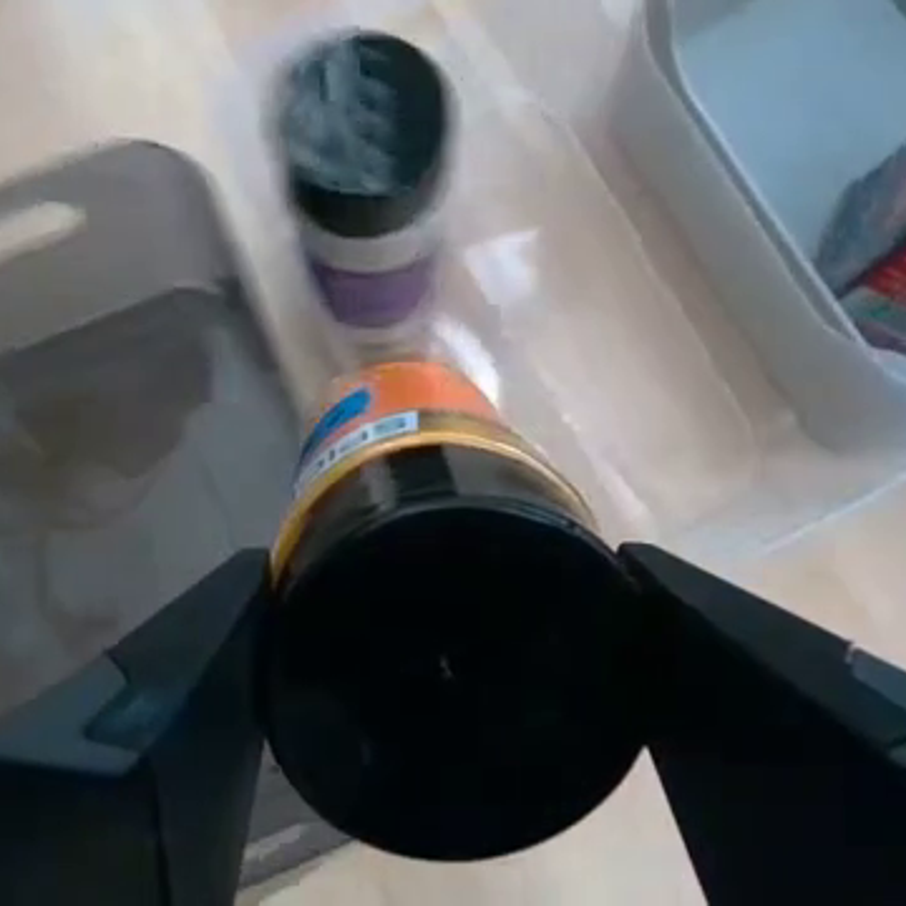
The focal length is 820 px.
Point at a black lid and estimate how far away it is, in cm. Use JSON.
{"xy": [363, 117], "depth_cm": 19.1}
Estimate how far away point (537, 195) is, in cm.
31.1
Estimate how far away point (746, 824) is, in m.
0.073
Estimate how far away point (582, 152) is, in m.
0.314
